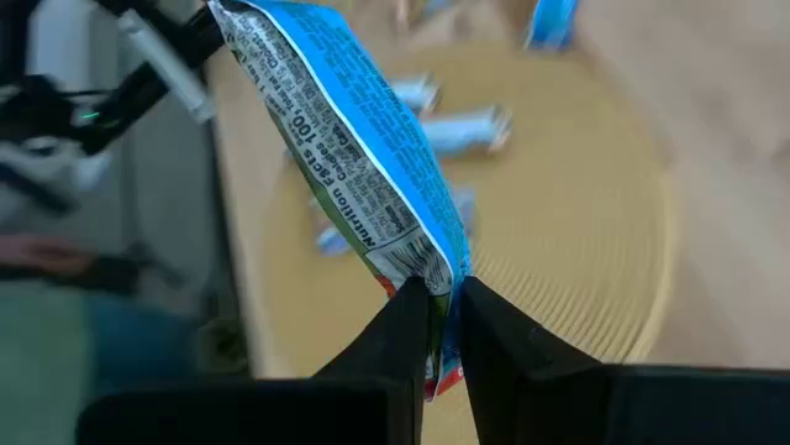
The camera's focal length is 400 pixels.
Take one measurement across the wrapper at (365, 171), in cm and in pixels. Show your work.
Physical size ≈ 3.3 cm
Opposite edges: (317, 200), (425, 137)
Size in the image = sqrt((425 - 317)^2 + (200 - 137)^2) = 125 px
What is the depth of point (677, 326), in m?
0.248
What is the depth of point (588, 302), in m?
0.275
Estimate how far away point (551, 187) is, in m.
0.307
